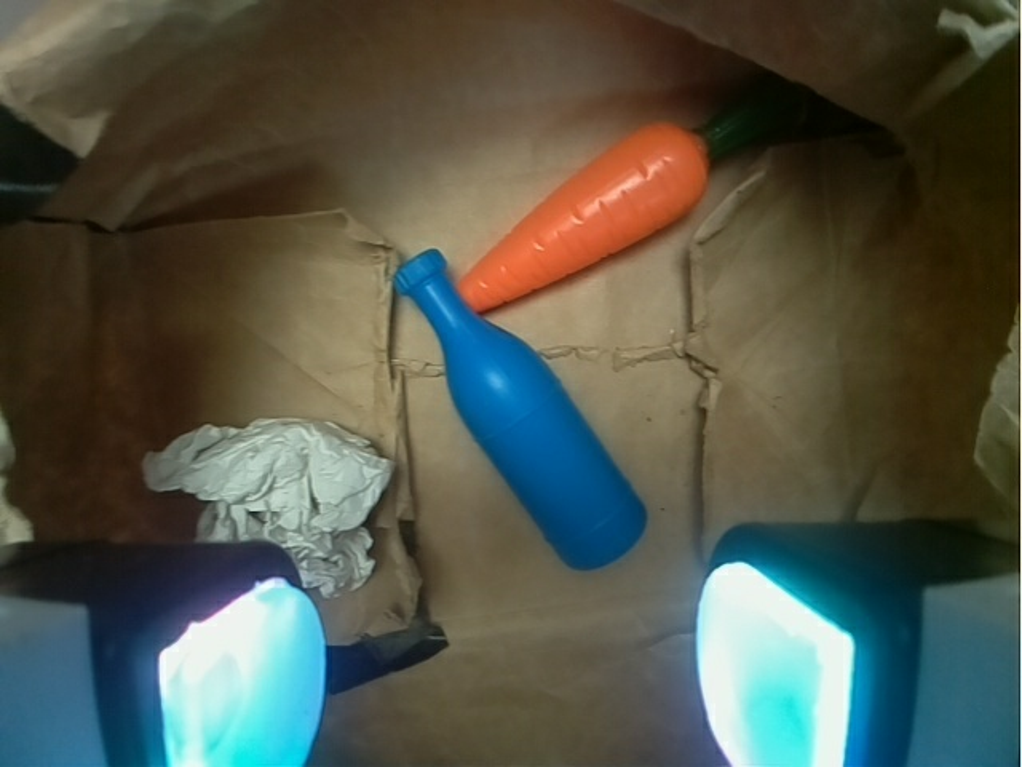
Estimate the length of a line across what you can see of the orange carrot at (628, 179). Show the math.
True size ~ 2.8 cm
Opposite edges: (608, 149), (661, 228)
Size in the image = sqrt((661 - 608)**2 + (228 - 149)**2) = 95 px
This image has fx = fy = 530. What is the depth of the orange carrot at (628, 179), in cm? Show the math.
Depth = focal length * true size / size in the image = 530 * 2.8 / 95 = 15.6 cm
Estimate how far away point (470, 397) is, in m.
0.156
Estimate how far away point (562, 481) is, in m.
0.156
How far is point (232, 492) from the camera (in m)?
0.147
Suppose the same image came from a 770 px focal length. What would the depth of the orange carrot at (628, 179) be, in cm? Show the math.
Depth = focal length * true size / size in the image = 770 * 2.8 / 95 = 22.7 cm
